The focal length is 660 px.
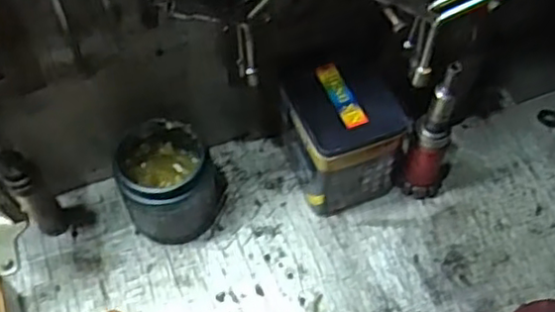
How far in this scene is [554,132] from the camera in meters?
0.75

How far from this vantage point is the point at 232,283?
65.8 cm

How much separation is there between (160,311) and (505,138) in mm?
430

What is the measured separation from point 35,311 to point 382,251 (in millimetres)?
350

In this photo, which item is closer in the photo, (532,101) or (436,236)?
(436,236)

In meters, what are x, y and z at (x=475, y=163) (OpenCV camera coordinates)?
(0.222, 0.009, 0.729)

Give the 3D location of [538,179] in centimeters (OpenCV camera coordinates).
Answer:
(29.0, 2.7, 71.8)

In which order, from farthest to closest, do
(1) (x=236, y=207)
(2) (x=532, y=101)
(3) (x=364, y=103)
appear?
1. (2) (x=532, y=101)
2. (1) (x=236, y=207)
3. (3) (x=364, y=103)

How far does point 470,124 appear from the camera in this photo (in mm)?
762

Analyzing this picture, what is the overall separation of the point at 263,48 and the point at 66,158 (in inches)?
8.92

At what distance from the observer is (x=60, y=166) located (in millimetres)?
677

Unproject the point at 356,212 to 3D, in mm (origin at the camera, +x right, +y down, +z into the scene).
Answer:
(85, 61, 702)

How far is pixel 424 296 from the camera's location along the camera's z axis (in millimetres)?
651

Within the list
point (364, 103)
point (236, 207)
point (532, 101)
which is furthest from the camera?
point (532, 101)

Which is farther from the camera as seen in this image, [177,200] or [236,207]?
[236,207]

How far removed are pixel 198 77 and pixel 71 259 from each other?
22.7 centimetres

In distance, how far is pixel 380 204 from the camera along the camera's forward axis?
27.76 inches

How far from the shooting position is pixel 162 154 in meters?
0.69

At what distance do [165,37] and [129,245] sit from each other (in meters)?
0.23

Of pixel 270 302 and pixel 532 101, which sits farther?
pixel 532 101

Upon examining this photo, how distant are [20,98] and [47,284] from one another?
0.647 ft

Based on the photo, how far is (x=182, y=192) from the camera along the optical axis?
2.072 ft

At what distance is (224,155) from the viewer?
739mm
